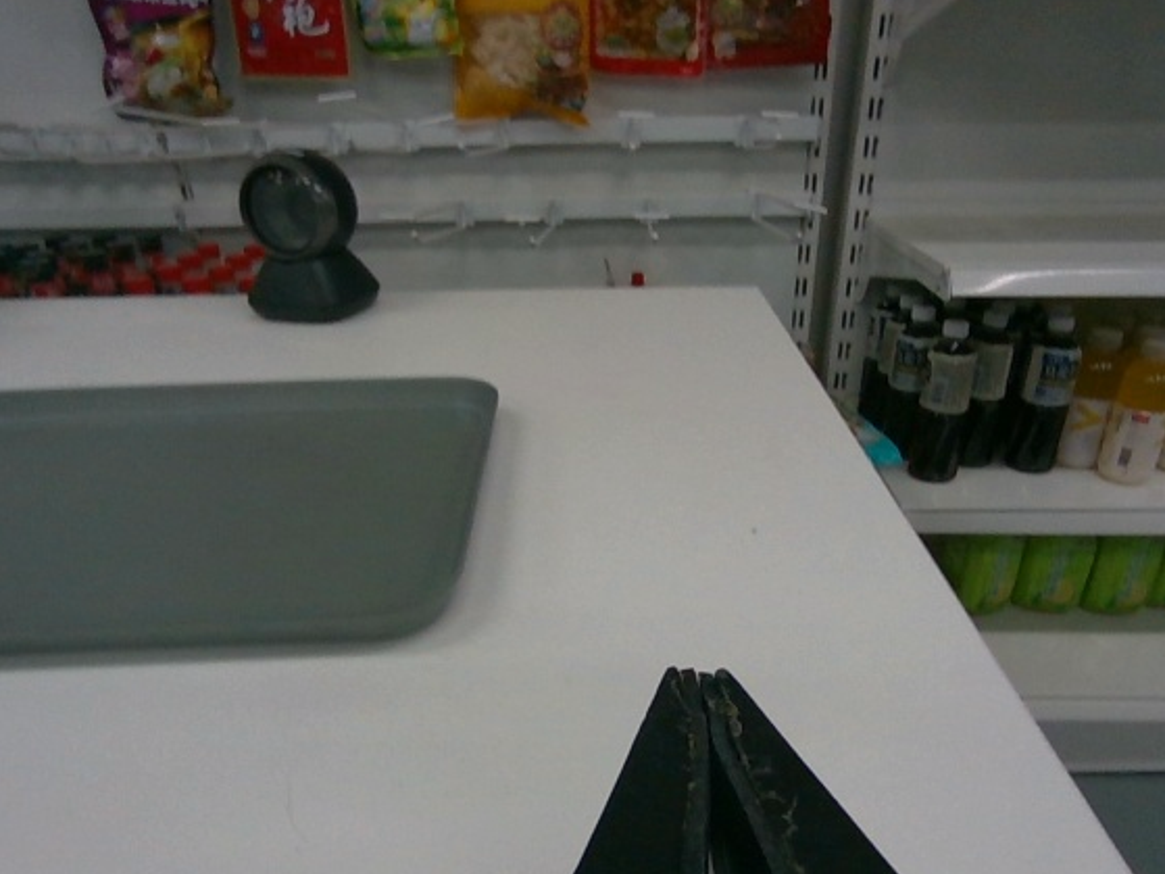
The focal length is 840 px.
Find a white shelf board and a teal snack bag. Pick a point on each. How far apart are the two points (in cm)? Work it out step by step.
White shelf board: at (988, 501), depth: about 106.9 cm
Teal snack bag: at (1128, 562), depth: about 124.4 cm
Difference in the image plane: about 30.4 cm
Depth difference = 124.4 - 106.9 = 17.5 cm
Total distance = sqrt(difference in the image plane^2 + depth difference^2) = sqrt(30.4^2 + 17.5^2) = 35.1 cm
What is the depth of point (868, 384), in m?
1.279
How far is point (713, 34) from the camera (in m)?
1.092
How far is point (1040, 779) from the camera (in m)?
0.270
